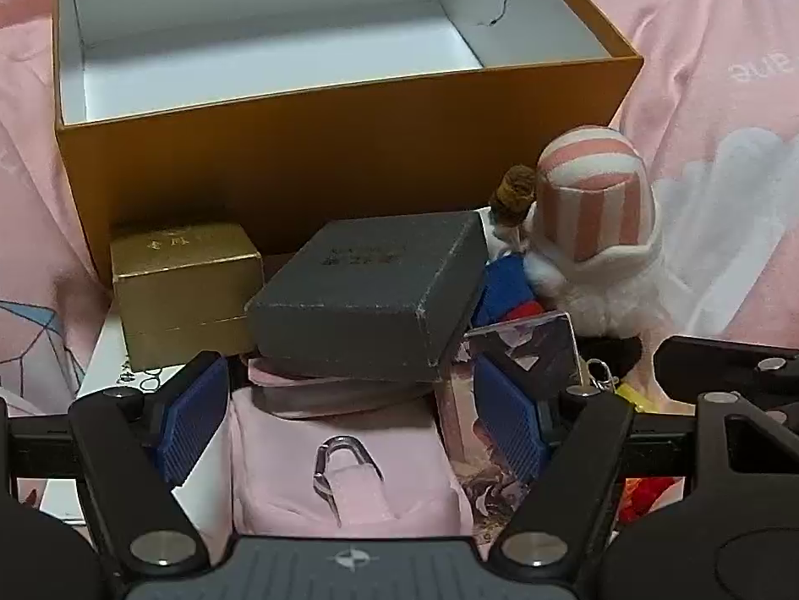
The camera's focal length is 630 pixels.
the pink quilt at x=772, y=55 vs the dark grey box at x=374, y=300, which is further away The pink quilt.
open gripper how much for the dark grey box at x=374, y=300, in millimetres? 100 millimetres.
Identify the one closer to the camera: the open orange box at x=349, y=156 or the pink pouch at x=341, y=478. The pink pouch.
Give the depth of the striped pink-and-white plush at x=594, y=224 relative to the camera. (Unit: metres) 0.270 metres.
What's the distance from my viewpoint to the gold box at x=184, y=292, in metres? 0.256 metres.
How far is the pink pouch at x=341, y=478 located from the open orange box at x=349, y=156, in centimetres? 14.4 centimetres.
